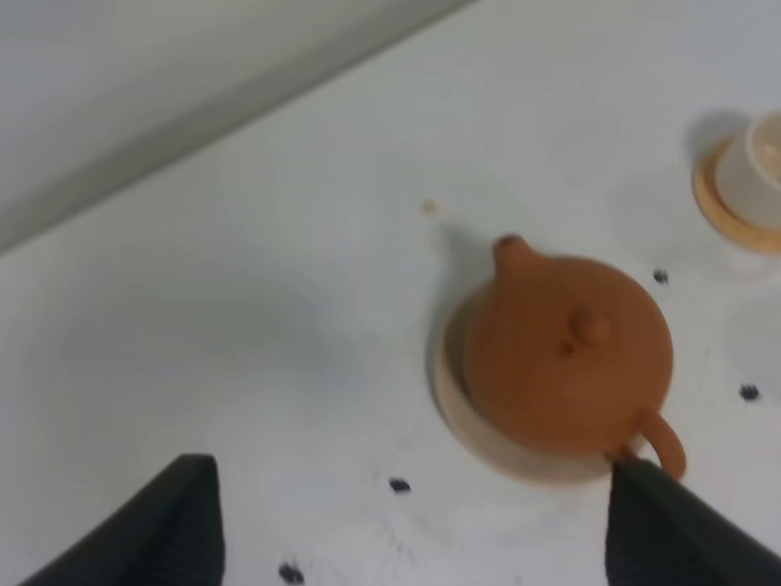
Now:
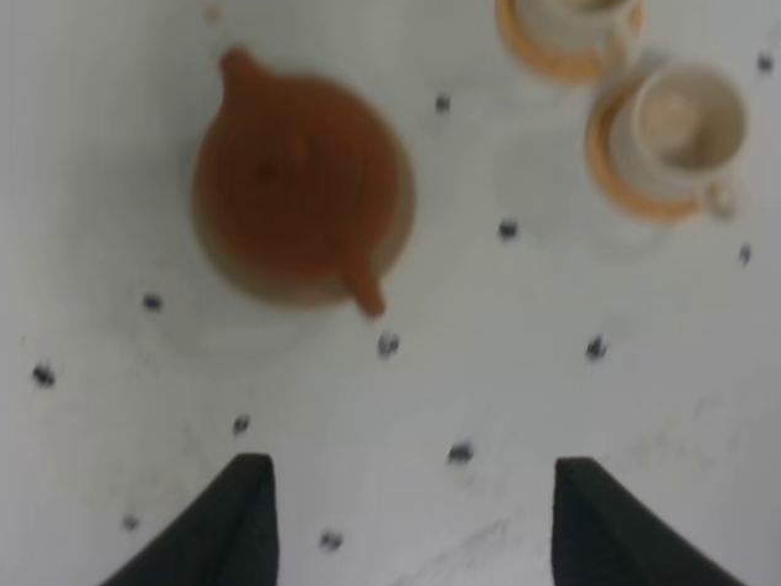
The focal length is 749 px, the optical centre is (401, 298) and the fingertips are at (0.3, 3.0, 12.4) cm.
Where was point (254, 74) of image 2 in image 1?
[532, 255]
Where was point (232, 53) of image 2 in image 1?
[507, 238]
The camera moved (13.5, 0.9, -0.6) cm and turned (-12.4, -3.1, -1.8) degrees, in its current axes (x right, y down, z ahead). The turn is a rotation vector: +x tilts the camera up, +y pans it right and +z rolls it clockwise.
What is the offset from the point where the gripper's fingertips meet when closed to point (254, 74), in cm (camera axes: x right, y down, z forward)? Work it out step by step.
Match in image 1: (532, 255)
Lens distortion: small
Without the rotation = (532, 255) rotated by (12.4, 3.1, 1.8) degrees = (584, 91)
Disparity in x = 584 - 254 = 330 px
Pixels from centre = 584 - 401 = 183 px
Depth = (focal length * move right - pixels from centre * move ahead) / disparity = (749 * 13.5 - 183 * (-0.6)) / 330 = (10111.5 - (-109.8)) / 330 = 10221.3 / 330 = 31.0 cm
Right of the camera = (x - centre x) * depth / focal length = (254 - 401) * 31.0 / 749 = -6.1 cm
Down from the camera = (y - centre y) * depth / focal length = (74 - 298) * 31.0 / 749 = -9.3 cm
Offset = (right, down, depth) - fingertips = (-6.1, -9.3, 31.0) - (0.3, 3.0, 12.4) = (-6.4, -12.3, 18.6) cm
If I closed now, would that point be between the fingertips? no
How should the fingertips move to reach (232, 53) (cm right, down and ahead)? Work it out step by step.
Match in image 1: (507, 238)
Lens distortion: small
Without the rotation = (507, 238) rotated by (12.4, 3.1, 1.8) degrees = (559, 72)
Disparity in x = 559 - 232 = 327 px
Pixels from centre = 559 - 401 = 158 px
Depth = (focal length * move right - pixels from centre * move ahead) / disparity = (749 * 13.5 - 158 * (-0.6)) / 327 = (10111.5 - (-94.8)) / 327 = 10206.3 / 327 = 31.2 cm
Right of the camera = (x - centre x) * depth / focal length = (232 - 401) * 31.2 / 749 = -7.0 cm
Down from the camera = (y - centre y) * depth / focal length = (53 - 298) * 31.2 / 749 = -10.2 cm
Offset = (right, down, depth) - fingertips = (-7.0, -10.2, 31.2) - (0.3, 3.0, 12.4) = (-7.3, -13.2, 18.8) cm
If I closed now, would that point be between the fingertips? no
